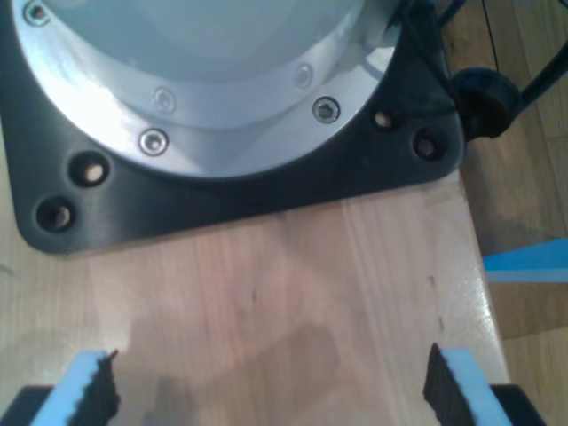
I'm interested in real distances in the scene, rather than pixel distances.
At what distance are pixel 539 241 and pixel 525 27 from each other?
1.304ft

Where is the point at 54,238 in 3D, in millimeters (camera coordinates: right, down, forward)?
(-73, 7, 172)

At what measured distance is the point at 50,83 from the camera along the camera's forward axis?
6.41 inches

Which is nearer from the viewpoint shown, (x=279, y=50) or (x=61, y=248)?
(x=279, y=50)

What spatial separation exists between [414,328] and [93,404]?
0.11 meters

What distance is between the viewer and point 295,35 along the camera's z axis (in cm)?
9.2

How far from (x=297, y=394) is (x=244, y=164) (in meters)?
0.08

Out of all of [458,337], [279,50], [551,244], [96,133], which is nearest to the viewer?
[279,50]

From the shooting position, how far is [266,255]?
0.595ft

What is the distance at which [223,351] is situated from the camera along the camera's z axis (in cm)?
17.7

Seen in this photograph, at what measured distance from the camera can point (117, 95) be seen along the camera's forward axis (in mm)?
116

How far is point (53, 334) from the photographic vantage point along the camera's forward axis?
0.17 meters

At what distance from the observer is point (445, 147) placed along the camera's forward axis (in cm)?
18.5

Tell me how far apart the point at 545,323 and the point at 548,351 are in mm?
48

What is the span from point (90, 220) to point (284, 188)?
6.4 centimetres

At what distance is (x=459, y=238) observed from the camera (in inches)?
7.35

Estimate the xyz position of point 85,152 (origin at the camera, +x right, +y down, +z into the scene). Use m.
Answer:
(-0.059, -0.019, 0.162)

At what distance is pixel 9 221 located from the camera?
17.6 centimetres

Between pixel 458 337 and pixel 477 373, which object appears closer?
pixel 477 373

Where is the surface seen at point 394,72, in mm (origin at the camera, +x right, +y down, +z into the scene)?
(34, -45, 170)

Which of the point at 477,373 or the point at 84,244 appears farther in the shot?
the point at 84,244

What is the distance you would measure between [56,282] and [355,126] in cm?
10.7

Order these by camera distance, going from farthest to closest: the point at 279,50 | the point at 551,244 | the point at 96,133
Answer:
the point at 551,244, the point at 96,133, the point at 279,50
